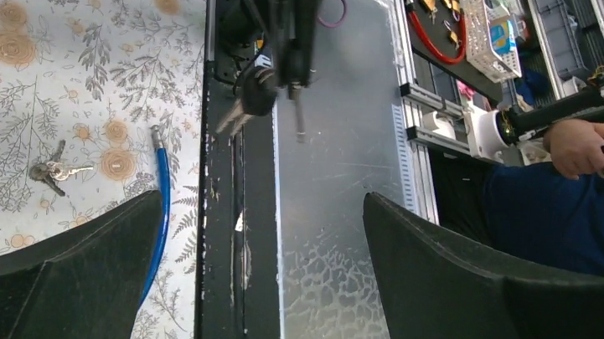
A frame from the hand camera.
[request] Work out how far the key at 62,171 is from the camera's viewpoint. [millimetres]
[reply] 396
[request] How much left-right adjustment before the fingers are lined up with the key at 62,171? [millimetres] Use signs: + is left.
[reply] +225
